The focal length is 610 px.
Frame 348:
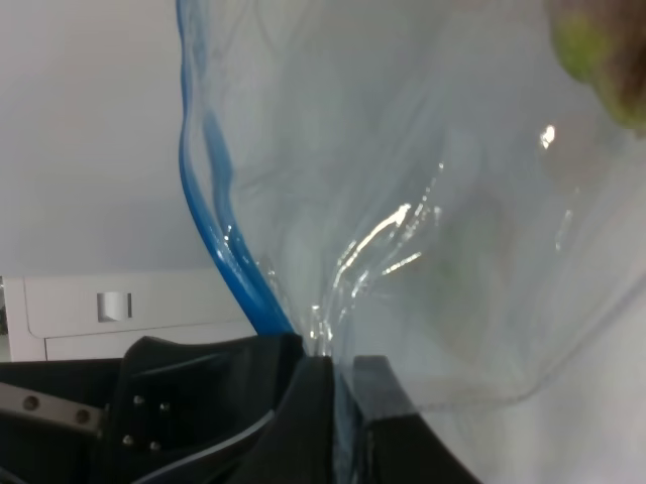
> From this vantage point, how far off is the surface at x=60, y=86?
around 770 mm
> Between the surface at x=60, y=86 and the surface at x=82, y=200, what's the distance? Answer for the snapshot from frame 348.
around 197 mm
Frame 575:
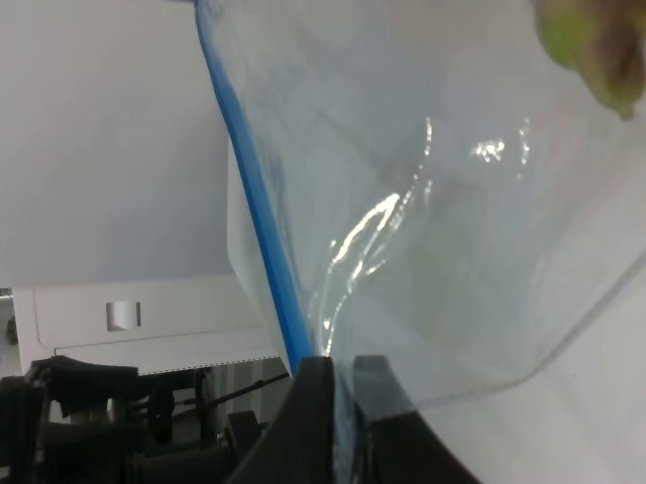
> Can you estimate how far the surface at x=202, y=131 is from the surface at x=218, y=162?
around 58 mm
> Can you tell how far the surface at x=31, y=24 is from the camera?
around 717 mm
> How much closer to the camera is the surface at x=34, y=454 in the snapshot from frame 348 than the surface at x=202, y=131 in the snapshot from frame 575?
774 mm
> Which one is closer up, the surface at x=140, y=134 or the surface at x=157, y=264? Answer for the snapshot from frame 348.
the surface at x=140, y=134
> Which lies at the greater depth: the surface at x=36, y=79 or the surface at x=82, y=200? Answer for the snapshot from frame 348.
the surface at x=82, y=200
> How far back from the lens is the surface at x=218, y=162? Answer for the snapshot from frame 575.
around 900 mm
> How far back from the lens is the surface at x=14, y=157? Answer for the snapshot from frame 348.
around 834 mm
